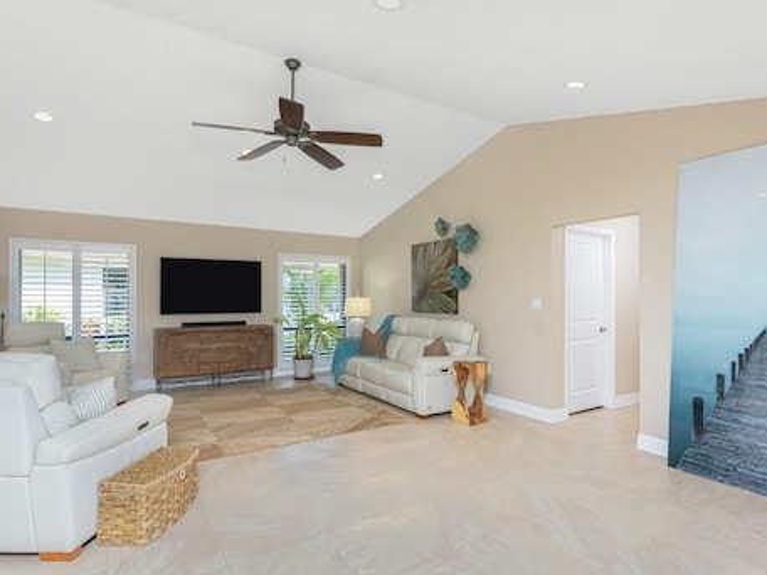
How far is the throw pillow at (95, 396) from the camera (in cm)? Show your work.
Edge pixels: (68, 404), (117, 390)
Actual span ≈ 29.0 cm
Apparent span = sqrt((117 - 68)^2 + (404 - 390)^2) = 51 px
Focal length ≈ 470 px
Depth = focal length * actual span / apparent span = 470 * 29.0 / 51 = 267.3 cm
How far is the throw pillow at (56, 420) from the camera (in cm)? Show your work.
Edge pixels: (43, 424), (73, 410)
Actual span ≈ 16.9 cm
Apparent span = sqrt((73 - 43)^2 + (424 - 410)^2) = 33 px
Depth = focal length * actual span / apparent span = 470 * 16.9 / 33 = 240.7 cm
